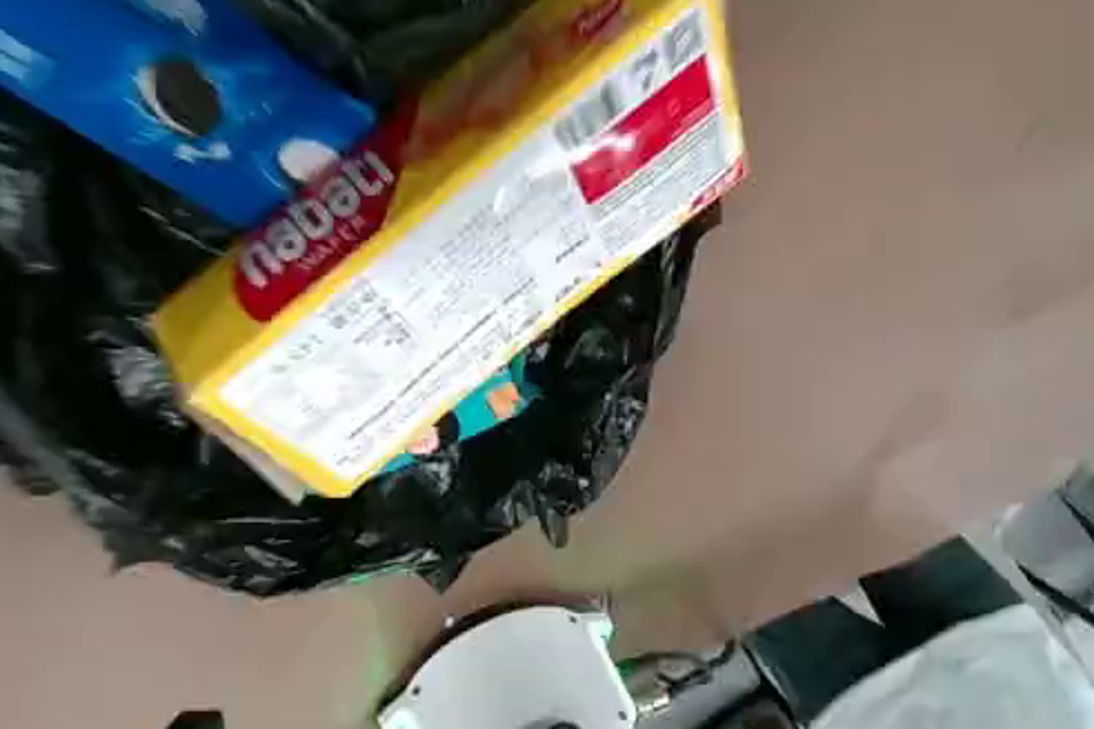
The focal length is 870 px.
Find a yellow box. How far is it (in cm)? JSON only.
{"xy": [581, 134], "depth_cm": 26.2}
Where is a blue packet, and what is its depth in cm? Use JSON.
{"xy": [87, 25], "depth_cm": 20.9}
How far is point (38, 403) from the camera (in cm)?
30.1
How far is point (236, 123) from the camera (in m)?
0.242
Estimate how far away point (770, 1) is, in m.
0.368
